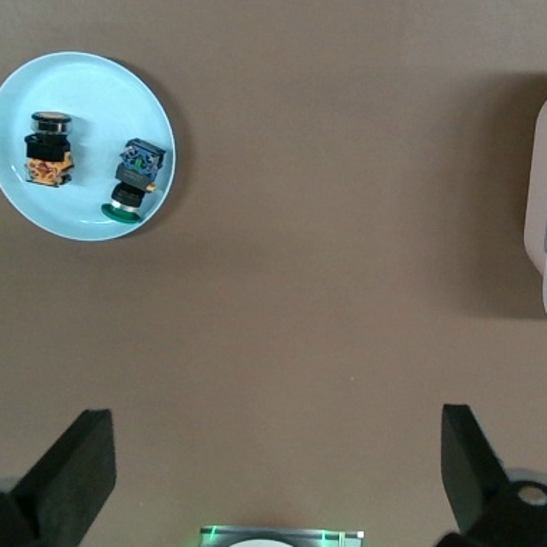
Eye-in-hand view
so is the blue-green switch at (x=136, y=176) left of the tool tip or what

yes

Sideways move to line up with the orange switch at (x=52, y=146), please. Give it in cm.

Relative to the jaws, the side-to-side position of the orange switch at (x=52, y=146) is 24.1 cm left.

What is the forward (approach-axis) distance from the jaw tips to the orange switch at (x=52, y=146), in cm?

Along the gripper's pointing direction, the orange switch at (x=52, y=146) lies ahead of the fingertips by 36.8 cm.

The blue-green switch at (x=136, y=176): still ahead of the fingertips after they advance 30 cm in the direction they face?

yes

